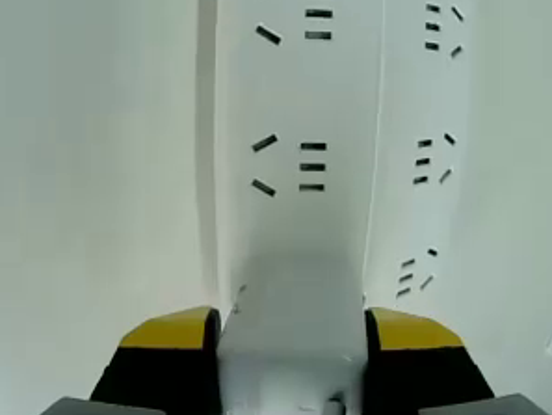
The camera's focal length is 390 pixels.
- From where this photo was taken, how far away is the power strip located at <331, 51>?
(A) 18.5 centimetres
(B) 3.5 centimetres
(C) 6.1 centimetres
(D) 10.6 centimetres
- D
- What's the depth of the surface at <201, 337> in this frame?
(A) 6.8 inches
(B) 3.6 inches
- B
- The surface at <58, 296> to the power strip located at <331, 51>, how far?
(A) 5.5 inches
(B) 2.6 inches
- A
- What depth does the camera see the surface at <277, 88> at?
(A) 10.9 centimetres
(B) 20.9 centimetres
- A
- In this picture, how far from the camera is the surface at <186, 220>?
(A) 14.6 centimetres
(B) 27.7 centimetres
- A
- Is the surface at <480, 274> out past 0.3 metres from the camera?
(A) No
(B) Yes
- A
